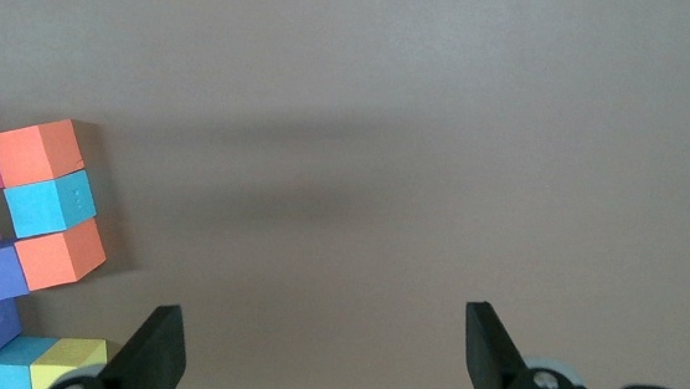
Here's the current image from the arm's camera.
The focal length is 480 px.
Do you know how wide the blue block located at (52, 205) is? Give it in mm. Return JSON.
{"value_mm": 56}
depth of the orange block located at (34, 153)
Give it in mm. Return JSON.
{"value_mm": 526}
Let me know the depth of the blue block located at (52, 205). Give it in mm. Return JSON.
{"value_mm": 531}
